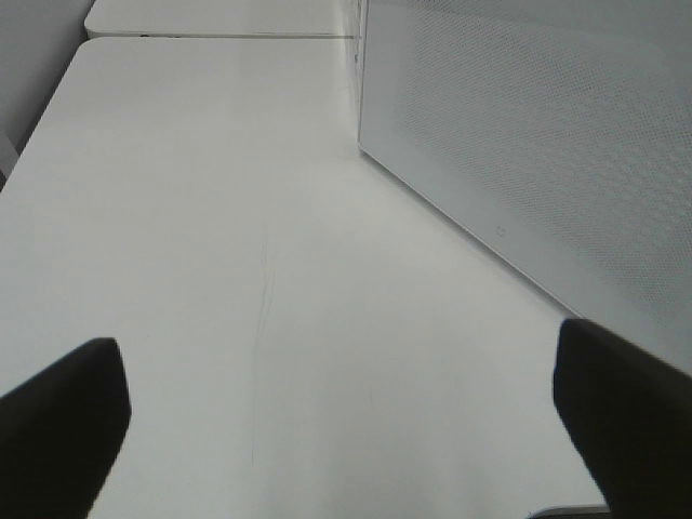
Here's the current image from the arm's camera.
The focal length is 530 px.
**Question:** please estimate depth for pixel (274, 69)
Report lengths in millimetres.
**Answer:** 636 mm.

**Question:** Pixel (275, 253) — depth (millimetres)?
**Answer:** 454 mm.

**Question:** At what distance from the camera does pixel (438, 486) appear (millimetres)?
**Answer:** 335 mm.

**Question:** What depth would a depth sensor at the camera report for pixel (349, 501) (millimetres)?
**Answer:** 328 mm.

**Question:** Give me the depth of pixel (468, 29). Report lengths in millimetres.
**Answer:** 358 mm.

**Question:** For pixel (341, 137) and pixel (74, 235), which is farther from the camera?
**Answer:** Pixel (341, 137).

